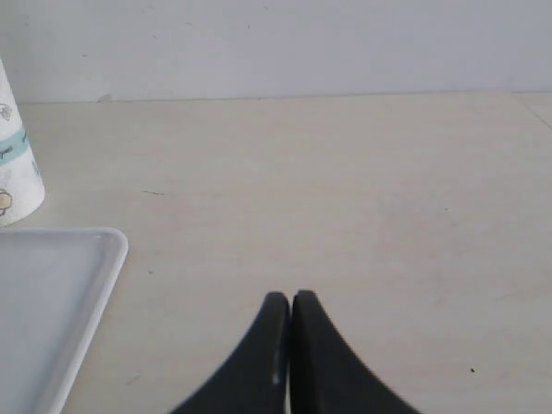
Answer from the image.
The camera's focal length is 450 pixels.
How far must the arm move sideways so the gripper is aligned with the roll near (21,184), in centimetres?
That's 24.2 centimetres to the left.
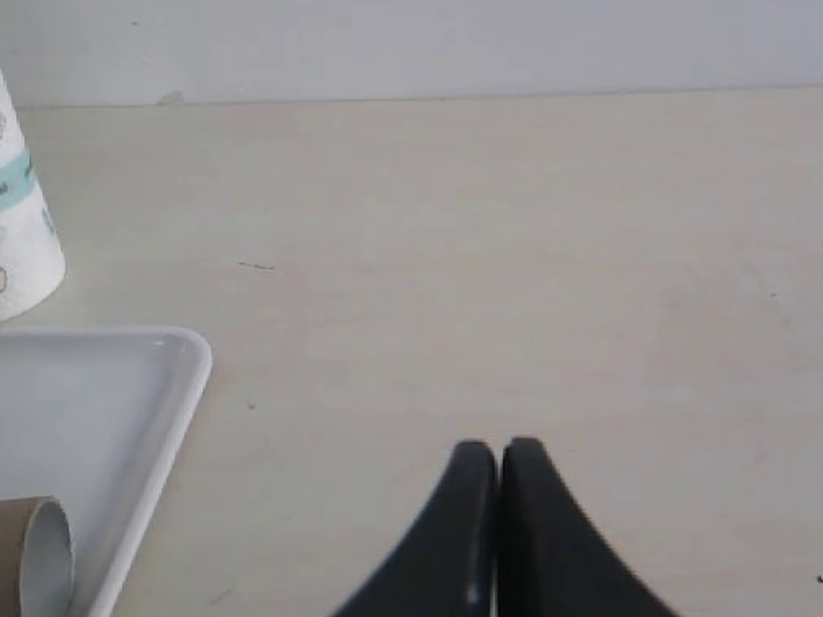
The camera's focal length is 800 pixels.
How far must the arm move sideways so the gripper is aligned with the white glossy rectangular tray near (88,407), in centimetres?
That's 18.3 centimetres to the left.
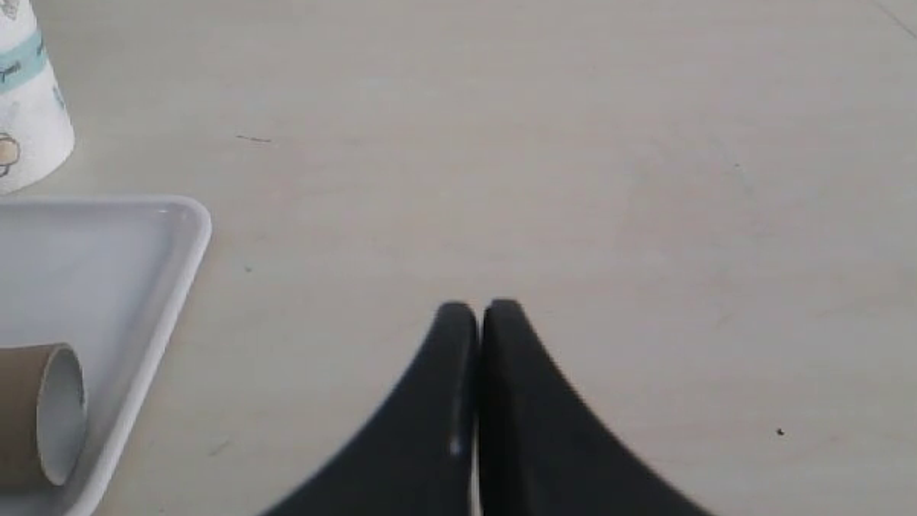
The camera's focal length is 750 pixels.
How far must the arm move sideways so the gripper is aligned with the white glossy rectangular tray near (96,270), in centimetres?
That's 18.2 centimetres to the left.
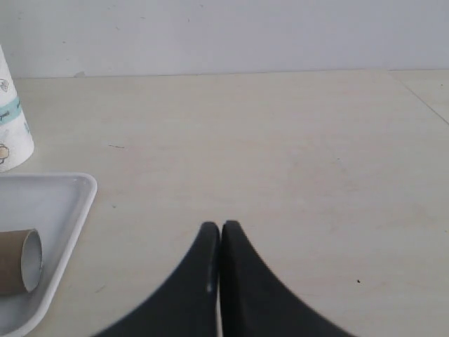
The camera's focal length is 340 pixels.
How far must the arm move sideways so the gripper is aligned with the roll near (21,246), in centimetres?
That's 14.8 centimetres to the left.
